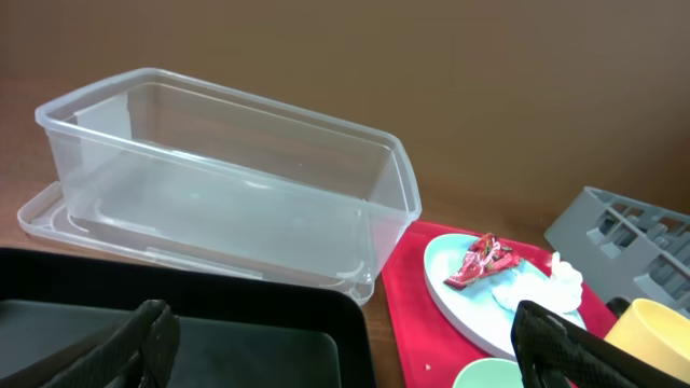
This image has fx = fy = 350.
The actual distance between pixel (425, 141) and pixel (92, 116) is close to 0.486 m.
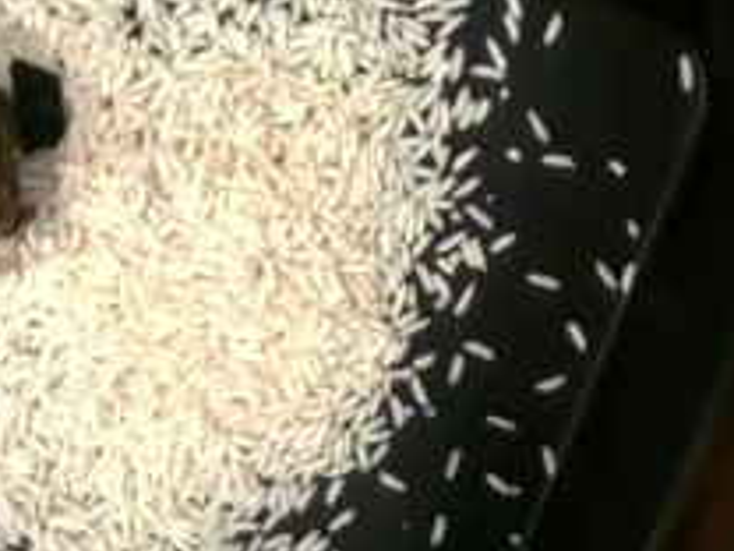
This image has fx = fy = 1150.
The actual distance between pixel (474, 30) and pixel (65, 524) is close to 0.124 m.
